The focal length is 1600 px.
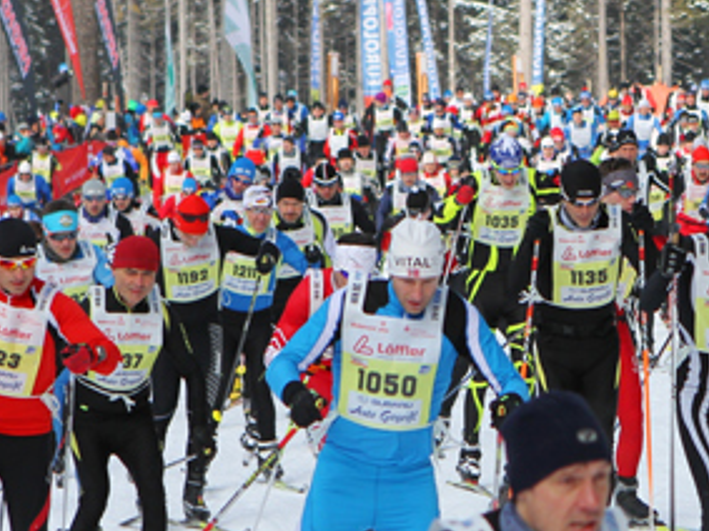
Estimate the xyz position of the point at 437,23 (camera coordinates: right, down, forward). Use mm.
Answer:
(3331, -9799, 64666)

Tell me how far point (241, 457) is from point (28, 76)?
22.7 metres

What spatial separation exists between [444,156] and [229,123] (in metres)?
9.37

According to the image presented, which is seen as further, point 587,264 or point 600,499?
point 587,264

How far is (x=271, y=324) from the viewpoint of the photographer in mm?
10399

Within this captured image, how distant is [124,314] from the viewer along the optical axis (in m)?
7.66

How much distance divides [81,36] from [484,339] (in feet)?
93.4

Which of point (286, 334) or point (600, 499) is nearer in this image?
point (600, 499)

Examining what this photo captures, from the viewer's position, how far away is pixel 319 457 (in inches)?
226

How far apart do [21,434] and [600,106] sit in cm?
2741

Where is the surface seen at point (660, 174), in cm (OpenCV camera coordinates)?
(386, -116, 1996)

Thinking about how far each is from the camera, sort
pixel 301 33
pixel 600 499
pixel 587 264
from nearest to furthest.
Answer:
pixel 600 499, pixel 587 264, pixel 301 33

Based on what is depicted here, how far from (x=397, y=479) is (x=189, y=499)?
12.4ft

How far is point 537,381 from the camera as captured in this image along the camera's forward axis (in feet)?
27.5

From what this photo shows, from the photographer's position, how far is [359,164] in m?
20.7

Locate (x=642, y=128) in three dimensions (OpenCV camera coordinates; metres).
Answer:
(4.77, -2.27, 26.19)

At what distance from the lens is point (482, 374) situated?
19.0 ft

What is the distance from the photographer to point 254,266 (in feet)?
33.7

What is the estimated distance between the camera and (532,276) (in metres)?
8.21

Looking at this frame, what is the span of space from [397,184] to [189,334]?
6.43 m

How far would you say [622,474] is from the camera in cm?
838

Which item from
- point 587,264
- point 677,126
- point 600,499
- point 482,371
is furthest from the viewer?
point 677,126
